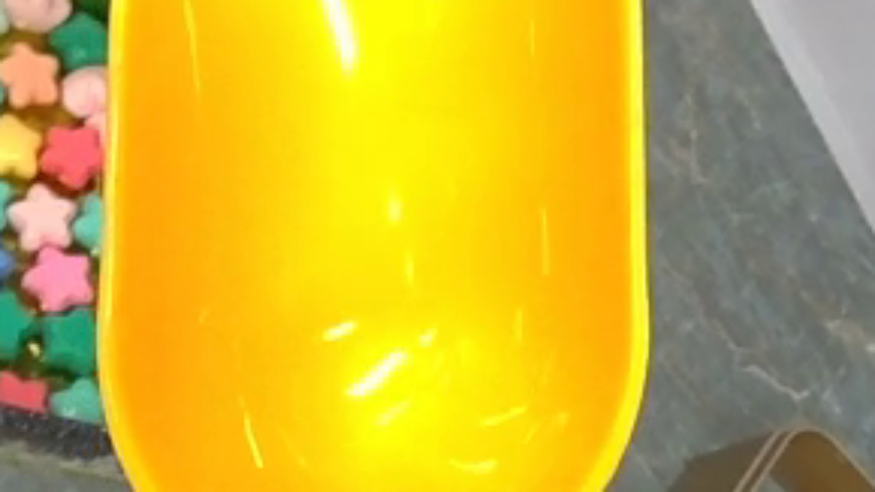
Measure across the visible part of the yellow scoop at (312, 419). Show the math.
Actual span ≈ 5.5 cm
Edges: (110, 419), (635, 419)
Span in pixels = 635 - 110 = 525 px
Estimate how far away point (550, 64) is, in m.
0.14
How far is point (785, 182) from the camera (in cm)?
60.3
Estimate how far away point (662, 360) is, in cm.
53.5
